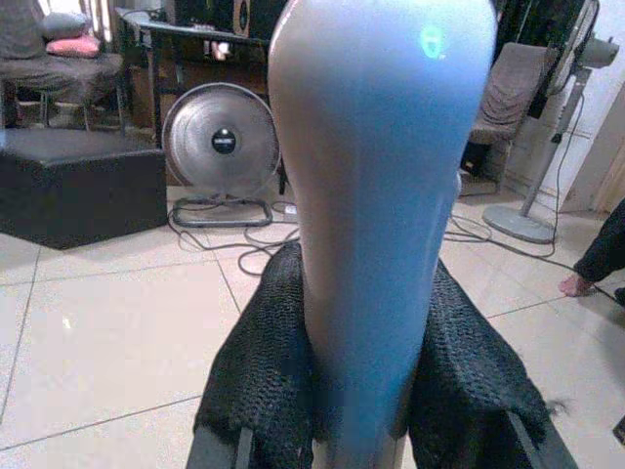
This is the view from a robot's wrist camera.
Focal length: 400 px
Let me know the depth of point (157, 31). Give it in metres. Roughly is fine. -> 1.30 m
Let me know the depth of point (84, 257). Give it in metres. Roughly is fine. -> 1.18 m
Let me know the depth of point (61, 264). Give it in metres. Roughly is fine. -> 1.14 m
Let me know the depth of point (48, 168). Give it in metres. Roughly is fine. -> 1.07 m
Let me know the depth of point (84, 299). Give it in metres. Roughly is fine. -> 1.03 m
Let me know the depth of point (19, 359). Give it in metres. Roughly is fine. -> 0.86 m
